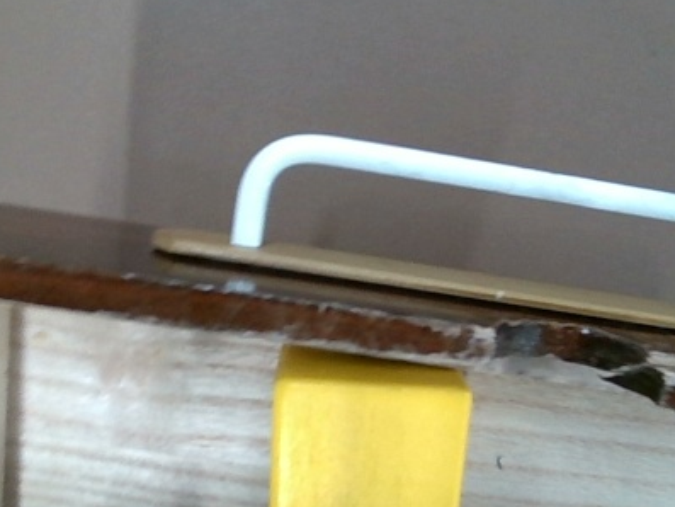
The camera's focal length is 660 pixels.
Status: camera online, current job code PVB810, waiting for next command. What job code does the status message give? PVB810
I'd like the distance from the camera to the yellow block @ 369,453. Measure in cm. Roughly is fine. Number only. 15
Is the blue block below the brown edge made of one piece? The block below the brown edge is yellow, not blue.
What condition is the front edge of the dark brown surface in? Chipped and worn
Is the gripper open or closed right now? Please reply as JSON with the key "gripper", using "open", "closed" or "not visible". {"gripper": "not visible"}
